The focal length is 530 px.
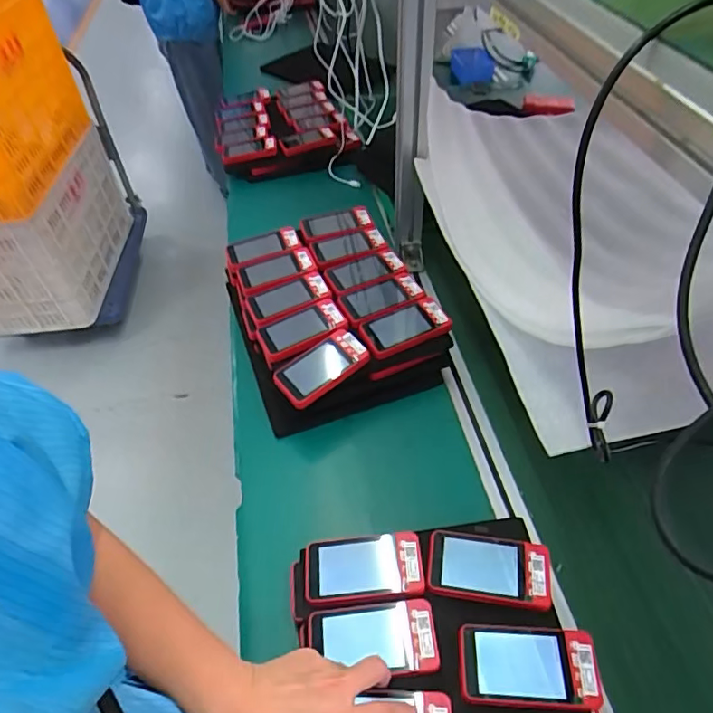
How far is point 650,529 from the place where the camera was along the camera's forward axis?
611 mm

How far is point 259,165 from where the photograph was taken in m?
1.16

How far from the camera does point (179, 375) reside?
1770 millimetres

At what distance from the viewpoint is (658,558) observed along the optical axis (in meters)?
0.59

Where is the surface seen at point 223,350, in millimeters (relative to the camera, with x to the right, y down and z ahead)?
(-448, -20, 1778)

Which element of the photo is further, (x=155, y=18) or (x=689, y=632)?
(x=155, y=18)

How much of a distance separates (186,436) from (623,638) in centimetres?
143.4

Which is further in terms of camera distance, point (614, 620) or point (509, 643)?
point (614, 620)

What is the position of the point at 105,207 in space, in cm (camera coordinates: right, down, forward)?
(-89.8, -53.2, 189.6)

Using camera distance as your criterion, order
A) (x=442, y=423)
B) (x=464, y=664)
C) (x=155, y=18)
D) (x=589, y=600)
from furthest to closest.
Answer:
(x=155, y=18) → (x=442, y=423) → (x=589, y=600) → (x=464, y=664)

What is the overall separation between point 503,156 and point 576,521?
2.057 feet

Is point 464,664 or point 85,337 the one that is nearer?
point 464,664

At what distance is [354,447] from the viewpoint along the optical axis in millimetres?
725

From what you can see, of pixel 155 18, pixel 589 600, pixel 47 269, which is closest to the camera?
pixel 589 600

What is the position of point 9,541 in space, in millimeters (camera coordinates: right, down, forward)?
(-149, 79, 228)

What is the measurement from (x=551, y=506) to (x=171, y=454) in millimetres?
1358

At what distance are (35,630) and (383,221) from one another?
98.4 centimetres

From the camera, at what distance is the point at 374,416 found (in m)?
0.75

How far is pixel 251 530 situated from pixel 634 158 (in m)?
0.80

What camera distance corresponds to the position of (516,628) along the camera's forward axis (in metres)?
0.50

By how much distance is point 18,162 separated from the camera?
4.630ft

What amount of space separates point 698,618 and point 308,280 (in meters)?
0.62

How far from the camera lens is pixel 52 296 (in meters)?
1.60
